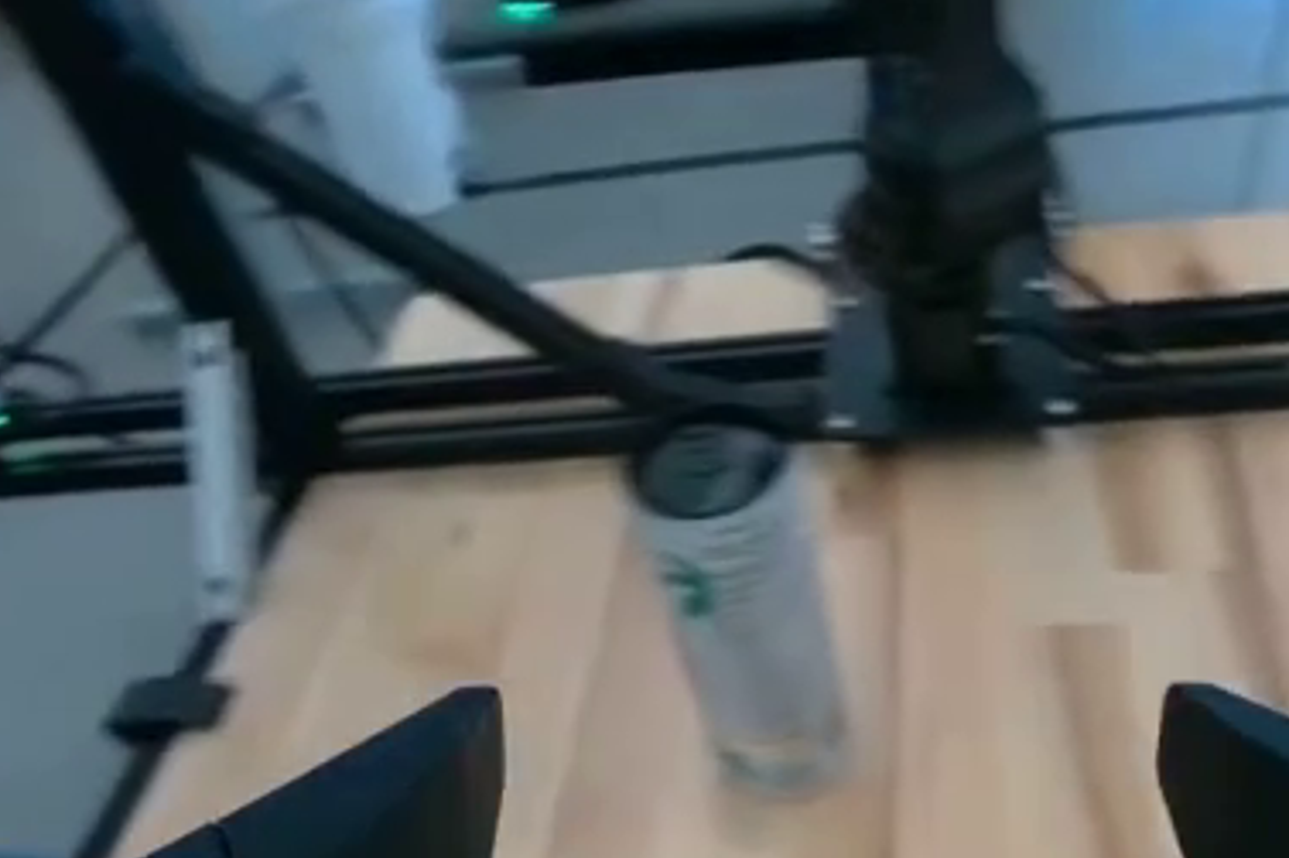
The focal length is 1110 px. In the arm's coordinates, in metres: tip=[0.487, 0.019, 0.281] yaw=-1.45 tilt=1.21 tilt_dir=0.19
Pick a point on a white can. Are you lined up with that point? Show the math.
White can: pixel (743, 610)
Spot straight below the gripper: below the image
Offset right in the image ≈ -0.038 m
Offset up in the image ≈ 0.183 m
Image right, in the arm's axes = (cos(yaw), sin(yaw)) = (cos(-1.45), sin(-1.45)) = (0.121, -0.993)
Image up, in the arm's axes = (-sin(yaw), cos(yaw)) = (0.993, 0.121)
Move = offset right * image right + offset up * image up = -0.038 * (0.121, -0.993) + 0.183 * (0.993, 0.121) = (0.177, 0.060) m
Goal = tip + move = (0.487, 0.019) + (0.177, 0.060) = (0.664, 0.079) m
Distance to move = sqrt(0.177^2 + 0.060^2) = 0.187 m
Lined up (within 0.02 m)? 0.187 >= 0.02, so no
